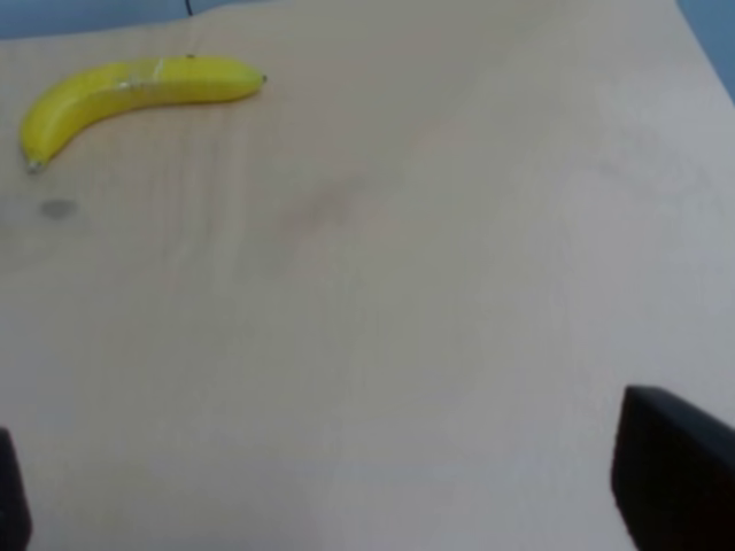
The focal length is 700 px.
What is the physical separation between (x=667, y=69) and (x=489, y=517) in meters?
0.393

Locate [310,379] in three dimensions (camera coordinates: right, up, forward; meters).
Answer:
(-0.037, -0.053, 0.417)

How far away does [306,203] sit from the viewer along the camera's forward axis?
19.57 inches

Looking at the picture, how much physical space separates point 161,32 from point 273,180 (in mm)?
211

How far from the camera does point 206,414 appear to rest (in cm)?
40.6

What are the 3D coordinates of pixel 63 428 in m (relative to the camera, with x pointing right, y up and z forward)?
(-0.176, -0.079, 0.404)

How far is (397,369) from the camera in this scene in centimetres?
41.9

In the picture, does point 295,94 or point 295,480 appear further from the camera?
point 295,94

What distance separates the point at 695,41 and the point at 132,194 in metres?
0.463

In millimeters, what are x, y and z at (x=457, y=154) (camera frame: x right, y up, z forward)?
(62, 100, 519)

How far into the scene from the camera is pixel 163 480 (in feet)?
1.262

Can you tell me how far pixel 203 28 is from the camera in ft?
2.029

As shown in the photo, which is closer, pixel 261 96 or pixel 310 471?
pixel 310 471

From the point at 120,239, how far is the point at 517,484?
30.5cm

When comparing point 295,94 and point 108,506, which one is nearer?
point 108,506

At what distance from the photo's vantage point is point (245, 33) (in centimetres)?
61.2

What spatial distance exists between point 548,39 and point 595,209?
7.37 inches

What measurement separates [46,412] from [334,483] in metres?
0.174

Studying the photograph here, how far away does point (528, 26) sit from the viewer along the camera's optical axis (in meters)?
0.602

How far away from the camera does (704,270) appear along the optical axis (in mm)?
452

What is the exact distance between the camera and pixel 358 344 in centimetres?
42.9
